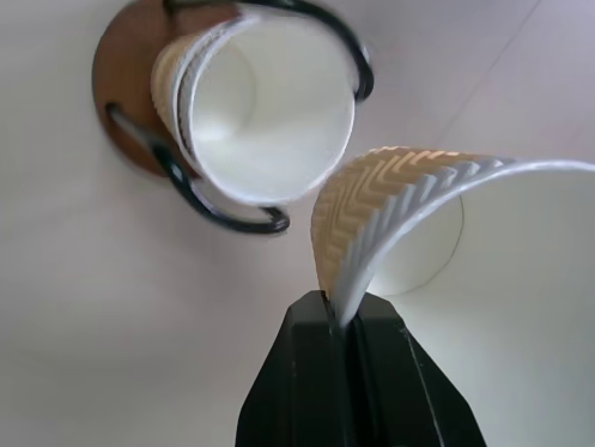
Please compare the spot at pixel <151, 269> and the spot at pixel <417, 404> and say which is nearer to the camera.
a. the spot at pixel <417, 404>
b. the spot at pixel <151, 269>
a
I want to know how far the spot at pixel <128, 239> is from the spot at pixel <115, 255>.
0.014 m
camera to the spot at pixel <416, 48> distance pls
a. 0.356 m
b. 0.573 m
a
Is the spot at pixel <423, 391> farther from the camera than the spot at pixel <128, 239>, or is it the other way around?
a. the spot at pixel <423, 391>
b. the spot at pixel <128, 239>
b
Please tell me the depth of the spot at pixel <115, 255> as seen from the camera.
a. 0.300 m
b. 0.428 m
a
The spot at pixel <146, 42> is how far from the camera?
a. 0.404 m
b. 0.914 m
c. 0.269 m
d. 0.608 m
c
